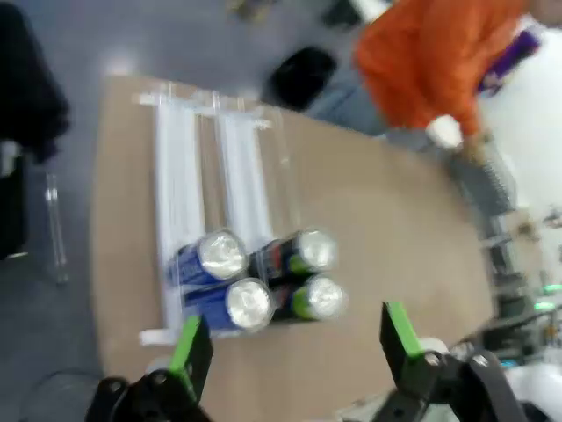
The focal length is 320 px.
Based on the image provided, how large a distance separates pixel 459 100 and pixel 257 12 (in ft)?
7.233

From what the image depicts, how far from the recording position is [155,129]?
45.6 cm

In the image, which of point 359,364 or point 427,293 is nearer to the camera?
point 359,364

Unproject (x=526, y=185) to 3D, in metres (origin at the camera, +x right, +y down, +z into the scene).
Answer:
(3.047, -0.545, 3.226)

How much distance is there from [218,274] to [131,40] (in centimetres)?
179.2

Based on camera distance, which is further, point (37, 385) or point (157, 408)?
point (37, 385)

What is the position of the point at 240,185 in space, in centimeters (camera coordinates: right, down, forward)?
(-7.8, -6.9, 51.5)

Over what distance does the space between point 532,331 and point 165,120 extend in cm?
273.6

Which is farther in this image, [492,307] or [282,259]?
[492,307]

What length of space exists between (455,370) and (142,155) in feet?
1.525

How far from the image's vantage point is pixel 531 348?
1897 millimetres

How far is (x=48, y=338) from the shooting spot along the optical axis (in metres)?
0.935

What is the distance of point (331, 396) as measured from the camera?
19.08 inches

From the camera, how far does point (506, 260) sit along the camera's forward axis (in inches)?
106.50

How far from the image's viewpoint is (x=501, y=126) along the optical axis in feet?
11.235

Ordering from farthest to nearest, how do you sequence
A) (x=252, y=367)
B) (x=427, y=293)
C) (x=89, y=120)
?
(x=89, y=120), (x=427, y=293), (x=252, y=367)

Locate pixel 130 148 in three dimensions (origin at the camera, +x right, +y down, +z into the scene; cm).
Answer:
(-23.4, -11.8, 42.4)

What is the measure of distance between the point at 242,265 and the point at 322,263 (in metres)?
0.101

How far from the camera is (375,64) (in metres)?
0.773

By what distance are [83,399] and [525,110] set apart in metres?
4.947

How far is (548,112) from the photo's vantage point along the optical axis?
2821 mm

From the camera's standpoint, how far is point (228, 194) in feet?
1.626

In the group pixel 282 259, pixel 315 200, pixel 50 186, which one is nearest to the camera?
pixel 282 259
